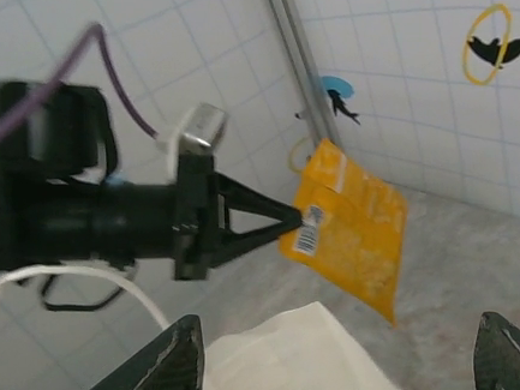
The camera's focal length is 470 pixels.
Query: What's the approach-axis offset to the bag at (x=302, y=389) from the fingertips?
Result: 12.5 cm
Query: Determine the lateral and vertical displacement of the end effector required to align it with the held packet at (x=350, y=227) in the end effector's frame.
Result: 1.2 cm to the right; 16.0 cm down
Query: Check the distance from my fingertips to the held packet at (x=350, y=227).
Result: 32.8 cm
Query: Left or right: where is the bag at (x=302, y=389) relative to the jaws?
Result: Left
